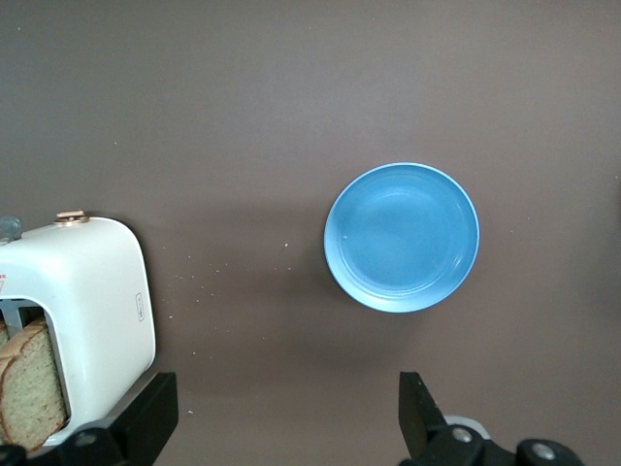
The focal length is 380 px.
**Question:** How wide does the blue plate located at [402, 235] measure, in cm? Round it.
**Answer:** 20 centimetres

